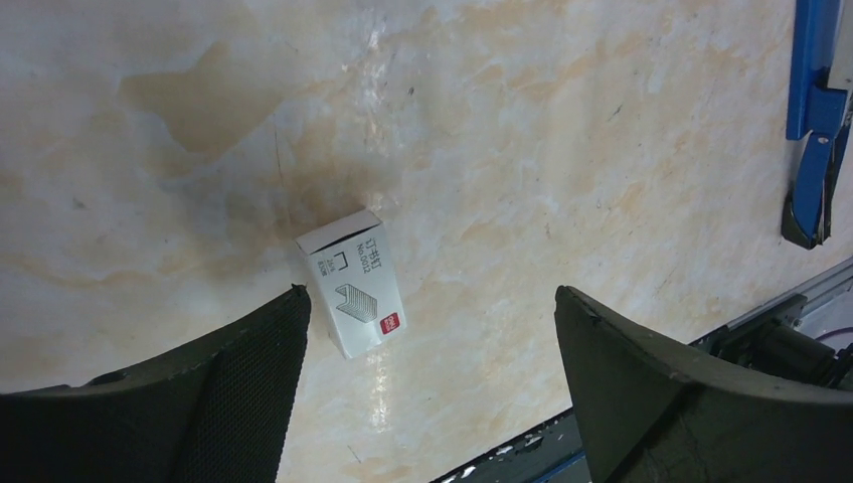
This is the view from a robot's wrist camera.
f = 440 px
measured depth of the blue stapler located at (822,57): 29 cm
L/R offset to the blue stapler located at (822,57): 26 cm to the right
